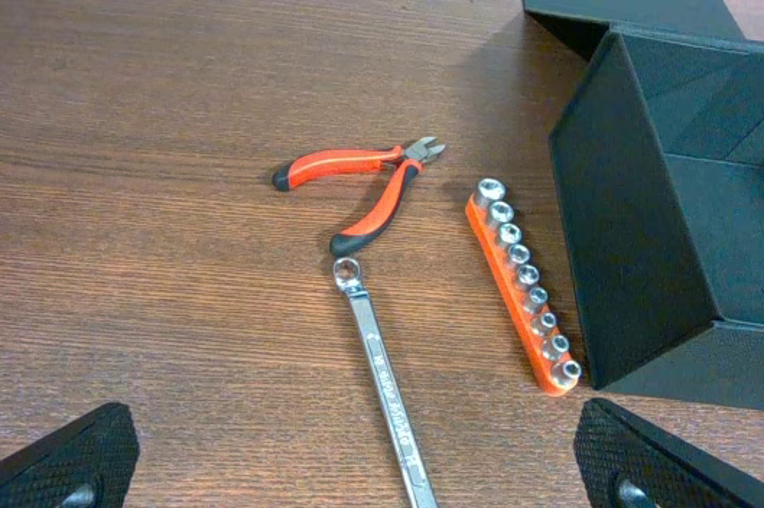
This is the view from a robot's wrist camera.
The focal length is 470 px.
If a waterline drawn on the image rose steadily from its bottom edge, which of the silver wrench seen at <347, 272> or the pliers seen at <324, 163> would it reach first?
the silver wrench

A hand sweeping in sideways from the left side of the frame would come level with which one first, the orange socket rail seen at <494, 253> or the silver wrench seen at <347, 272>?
the silver wrench

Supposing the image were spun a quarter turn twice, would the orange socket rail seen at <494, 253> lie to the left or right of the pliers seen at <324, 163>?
left

